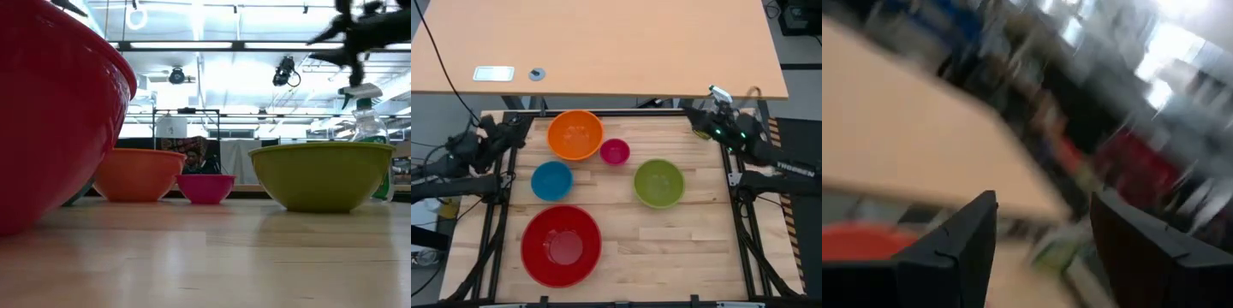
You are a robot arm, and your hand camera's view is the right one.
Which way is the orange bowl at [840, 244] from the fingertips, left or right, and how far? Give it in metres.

left 0.218m

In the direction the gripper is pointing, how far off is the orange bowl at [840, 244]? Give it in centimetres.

approximately 16.2cm

